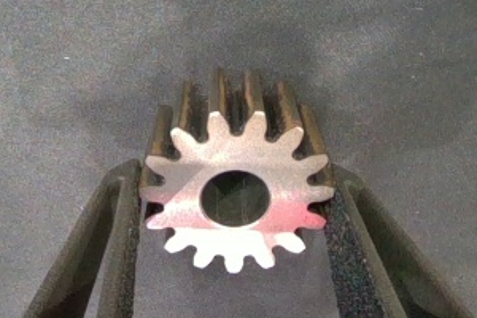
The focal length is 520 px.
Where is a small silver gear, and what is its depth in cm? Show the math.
Position in the image: (237, 174)
Opposite edges: (147, 155), (332, 188)
Apparent size = √((332 − 147)² + (188 − 155)²) = 188 px
Real size ≈ 4.0 cm
Depth = focal length × real size ÷ apparent size = 520 × 4.0 ÷ 188 = 11.1 cm
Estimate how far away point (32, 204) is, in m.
0.14
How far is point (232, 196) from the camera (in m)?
0.12
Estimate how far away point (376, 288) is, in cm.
8.5
